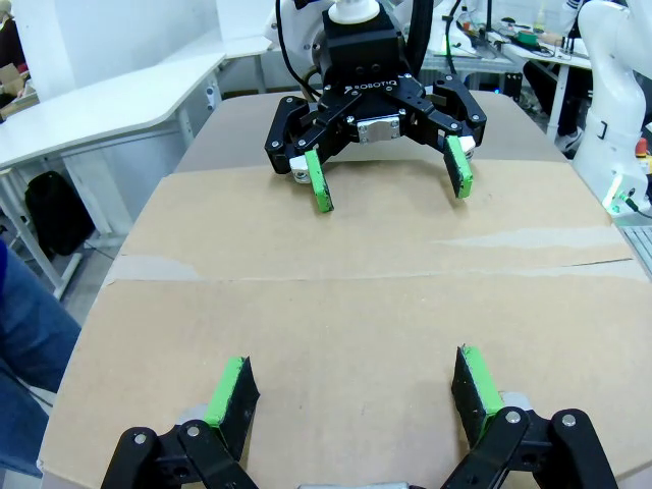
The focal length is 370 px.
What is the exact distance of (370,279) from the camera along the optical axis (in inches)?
7.49

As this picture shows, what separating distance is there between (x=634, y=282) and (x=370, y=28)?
0.797 feet

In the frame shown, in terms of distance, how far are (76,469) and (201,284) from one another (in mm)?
120

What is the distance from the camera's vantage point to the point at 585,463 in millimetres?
63

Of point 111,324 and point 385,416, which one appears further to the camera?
point 111,324

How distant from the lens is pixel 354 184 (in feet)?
0.917

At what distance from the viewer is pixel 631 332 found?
0.474 ft

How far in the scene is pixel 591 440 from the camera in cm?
6.8

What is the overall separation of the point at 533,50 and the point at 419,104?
1.577 metres

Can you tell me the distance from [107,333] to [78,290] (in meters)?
1.759

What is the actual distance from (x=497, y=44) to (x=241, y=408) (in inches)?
75.38

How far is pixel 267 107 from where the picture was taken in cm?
64.5

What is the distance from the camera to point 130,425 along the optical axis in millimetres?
136

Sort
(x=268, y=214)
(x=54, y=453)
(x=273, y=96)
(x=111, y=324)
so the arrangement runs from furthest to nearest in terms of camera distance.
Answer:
(x=273, y=96), (x=268, y=214), (x=111, y=324), (x=54, y=453)

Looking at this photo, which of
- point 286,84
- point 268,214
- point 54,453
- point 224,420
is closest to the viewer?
point 224,420

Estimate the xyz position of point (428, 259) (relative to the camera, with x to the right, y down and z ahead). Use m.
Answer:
(0.056, 0.005, 0.197)

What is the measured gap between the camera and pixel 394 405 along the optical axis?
0.456 feet

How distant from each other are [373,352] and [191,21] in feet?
9.161

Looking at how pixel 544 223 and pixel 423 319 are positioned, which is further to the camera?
pixel 544 223

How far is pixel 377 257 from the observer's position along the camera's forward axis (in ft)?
0.661

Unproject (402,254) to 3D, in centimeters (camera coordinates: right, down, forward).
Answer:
(4.2, 0.2, 20.2)

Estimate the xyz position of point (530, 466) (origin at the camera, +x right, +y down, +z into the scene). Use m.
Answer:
(0.057, 0.060, 0.080)

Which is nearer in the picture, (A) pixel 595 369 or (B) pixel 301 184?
(A) pixel 595 369
